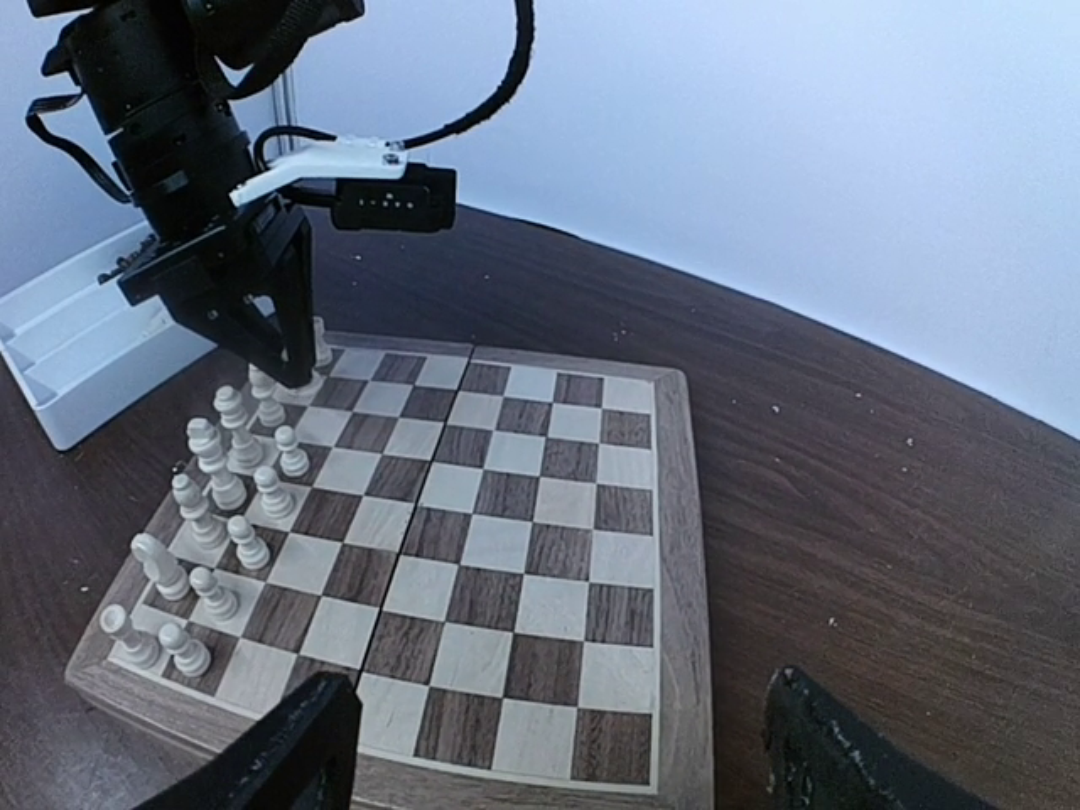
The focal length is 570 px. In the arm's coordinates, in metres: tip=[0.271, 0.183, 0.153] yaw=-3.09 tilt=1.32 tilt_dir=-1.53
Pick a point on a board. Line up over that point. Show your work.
Board: pixel (485, 556)
Where the gripper would land: below the picture
Error right in the picture ~ -0.027 m
Error up in the picture ~ 0.120 m
Picture right, in the arm's axes = (cos(yaw), sin(yaw)) = (cos(-3.09), sin(-3.09)) = (-0.999, -0.052)
Picture up, in the arm's axes = (-sin(yaw), cos(yaw)) = (0.052, -0.999)
Move = error right * picture right + error up * picture up = -0.027 * (-0.999, -0.052) + 0.120 * (0.052, -0.999) = (0.033, -0.118) m
Goal = tip + move = (0.271, 0.183) + (0.033, -0.118) = (0.304, 0.065) m
Length of the move = sqrt(0.033**2 + (-0.118)**2) = 0.123 m
Lined up before the move (within 0.02 m)? 0.123 >= 0.02, so no
